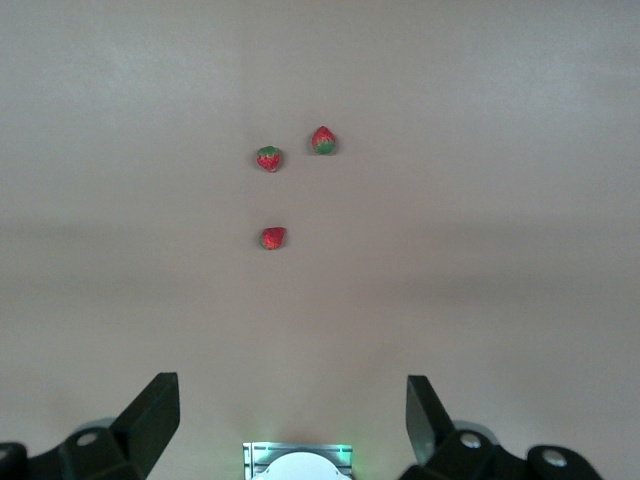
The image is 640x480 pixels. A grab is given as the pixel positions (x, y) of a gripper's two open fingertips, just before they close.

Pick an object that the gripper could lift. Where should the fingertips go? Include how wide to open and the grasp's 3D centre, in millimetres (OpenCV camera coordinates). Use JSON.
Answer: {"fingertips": [[256, 236], [290, 237]], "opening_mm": 50, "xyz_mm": [-74, -6, 581]}

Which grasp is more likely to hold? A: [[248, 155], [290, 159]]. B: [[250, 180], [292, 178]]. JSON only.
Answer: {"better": "A", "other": "misses"}

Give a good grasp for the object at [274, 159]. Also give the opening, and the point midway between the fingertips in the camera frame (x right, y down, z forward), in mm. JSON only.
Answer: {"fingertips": [[252, 159], [286, 158]], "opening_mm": 48, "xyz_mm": [-75, -117, 548]}

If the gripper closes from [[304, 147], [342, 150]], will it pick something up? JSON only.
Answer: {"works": true}

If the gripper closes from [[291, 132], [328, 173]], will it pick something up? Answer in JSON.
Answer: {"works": false, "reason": "slips"}

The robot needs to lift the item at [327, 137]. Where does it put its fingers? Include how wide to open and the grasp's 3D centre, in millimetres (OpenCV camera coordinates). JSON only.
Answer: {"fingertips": [[305, 141], [341, 141]], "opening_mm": 51, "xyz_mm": [2, -140, 541]}

